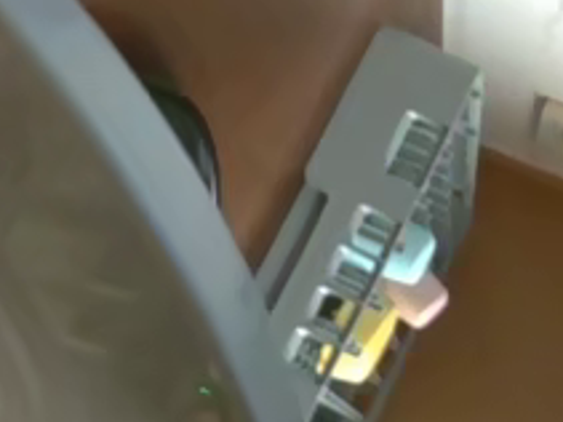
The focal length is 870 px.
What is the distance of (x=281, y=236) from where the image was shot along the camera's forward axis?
759 mm

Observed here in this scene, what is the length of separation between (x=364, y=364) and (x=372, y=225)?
22.6 centimetres

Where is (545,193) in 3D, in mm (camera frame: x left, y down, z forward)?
(-376, -25, 1215)

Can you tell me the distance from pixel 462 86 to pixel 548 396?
0.558 metres

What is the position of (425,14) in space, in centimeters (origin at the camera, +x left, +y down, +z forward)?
(-15.5, -20.9, 92.5)

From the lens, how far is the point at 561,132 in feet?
3.652

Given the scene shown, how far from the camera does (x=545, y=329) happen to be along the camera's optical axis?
3.830 ft

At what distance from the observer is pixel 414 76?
777 mm

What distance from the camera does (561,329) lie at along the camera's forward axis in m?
1.164

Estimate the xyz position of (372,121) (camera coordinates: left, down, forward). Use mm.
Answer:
(-81, -79, 771)

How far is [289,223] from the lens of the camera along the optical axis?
76.1cm

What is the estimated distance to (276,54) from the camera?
1.960 ft

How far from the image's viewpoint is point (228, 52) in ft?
1.740

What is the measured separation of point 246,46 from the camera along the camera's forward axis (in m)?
0.551

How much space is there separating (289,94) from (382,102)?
0.477 ft

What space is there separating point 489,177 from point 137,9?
89.7 cm

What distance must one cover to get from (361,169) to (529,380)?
1.793 feet
